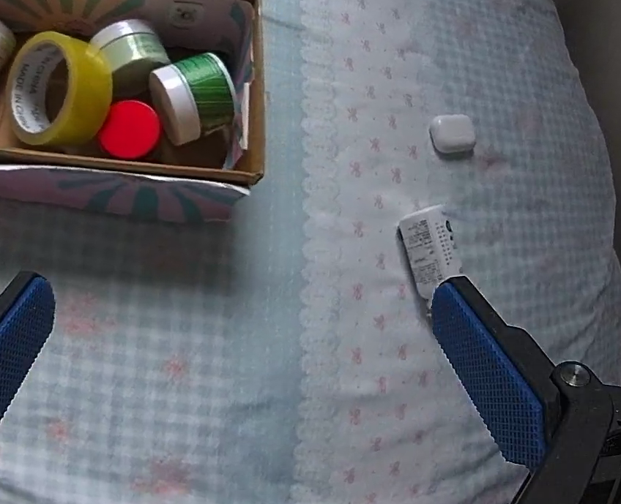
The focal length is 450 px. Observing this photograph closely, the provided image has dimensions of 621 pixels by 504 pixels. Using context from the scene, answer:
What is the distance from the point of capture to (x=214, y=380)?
1.205 ft

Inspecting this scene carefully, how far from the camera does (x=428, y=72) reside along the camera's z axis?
1.651 ft

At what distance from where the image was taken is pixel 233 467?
1.177 feet

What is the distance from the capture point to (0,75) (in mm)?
328

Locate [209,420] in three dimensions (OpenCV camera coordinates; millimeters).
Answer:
(-79, 147, 359)

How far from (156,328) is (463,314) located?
304mm

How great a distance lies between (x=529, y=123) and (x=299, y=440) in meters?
0.48

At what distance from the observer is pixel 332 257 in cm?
42.6

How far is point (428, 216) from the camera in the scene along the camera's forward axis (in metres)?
0.42

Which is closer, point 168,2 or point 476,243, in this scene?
point 168,2

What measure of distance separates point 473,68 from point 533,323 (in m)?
0.33

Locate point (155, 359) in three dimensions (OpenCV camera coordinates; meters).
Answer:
(-0.124, 0.094, 0.354)

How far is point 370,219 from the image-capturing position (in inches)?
17.64

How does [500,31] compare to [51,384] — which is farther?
[500,31]

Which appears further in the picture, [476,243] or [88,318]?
[476,243]

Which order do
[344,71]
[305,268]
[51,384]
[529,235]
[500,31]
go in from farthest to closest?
[500,31]
[529,235]
[344,71]
[305,268]
[51,384]

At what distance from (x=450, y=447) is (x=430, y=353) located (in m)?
0.11

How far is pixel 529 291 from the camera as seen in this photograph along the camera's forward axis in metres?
0.50

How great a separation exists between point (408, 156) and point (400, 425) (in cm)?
27.9

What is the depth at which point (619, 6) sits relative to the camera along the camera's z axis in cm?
65.3

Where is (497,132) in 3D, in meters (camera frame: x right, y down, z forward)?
(0.240, -0.138, 0.524)

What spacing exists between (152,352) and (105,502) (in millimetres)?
145

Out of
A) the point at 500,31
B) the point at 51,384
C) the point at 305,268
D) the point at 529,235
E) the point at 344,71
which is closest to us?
the point at 51,384
